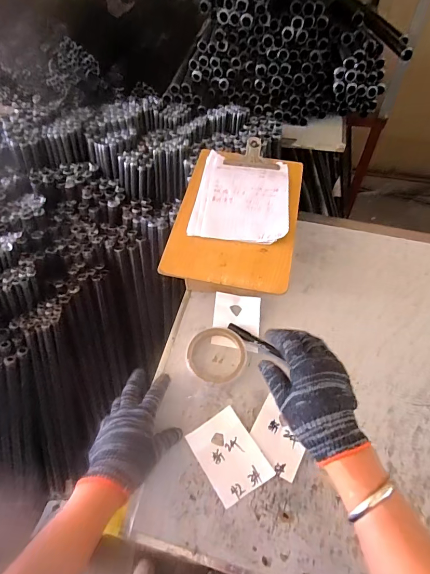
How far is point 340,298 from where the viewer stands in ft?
2.033

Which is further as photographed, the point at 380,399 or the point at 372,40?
the point at 372,40

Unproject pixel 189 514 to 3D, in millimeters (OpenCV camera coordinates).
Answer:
(-33, 292, 447)

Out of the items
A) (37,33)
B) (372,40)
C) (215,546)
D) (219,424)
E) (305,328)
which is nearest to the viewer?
(215,546)

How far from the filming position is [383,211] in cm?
185.0

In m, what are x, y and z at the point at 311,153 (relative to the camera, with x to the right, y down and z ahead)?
(0.347, -0.480, 1.254)

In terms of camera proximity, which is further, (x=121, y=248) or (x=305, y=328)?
(x=121, y=248)

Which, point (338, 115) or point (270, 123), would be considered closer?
point (270, 123)

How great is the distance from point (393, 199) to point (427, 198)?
152mm

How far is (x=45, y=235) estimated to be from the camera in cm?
80.3

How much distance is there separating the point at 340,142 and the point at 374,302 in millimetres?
446

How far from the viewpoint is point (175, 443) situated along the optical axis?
0.481m

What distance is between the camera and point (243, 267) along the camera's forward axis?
516 mm

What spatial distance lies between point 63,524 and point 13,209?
703 millimetres

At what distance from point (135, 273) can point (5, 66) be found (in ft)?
2.165

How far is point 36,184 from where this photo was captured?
2.667 ft

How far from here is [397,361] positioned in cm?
55.1

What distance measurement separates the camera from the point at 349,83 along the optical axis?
767 millimetres

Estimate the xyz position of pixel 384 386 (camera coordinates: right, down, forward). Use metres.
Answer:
(0.257, 0.150, 0.529)

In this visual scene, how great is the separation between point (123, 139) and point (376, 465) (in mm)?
807

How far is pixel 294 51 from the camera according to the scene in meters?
0.746

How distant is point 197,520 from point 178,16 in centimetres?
145.1

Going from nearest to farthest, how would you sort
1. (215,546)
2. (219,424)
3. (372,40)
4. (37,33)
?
(215,546), (219,424), (372,40), (37,33)
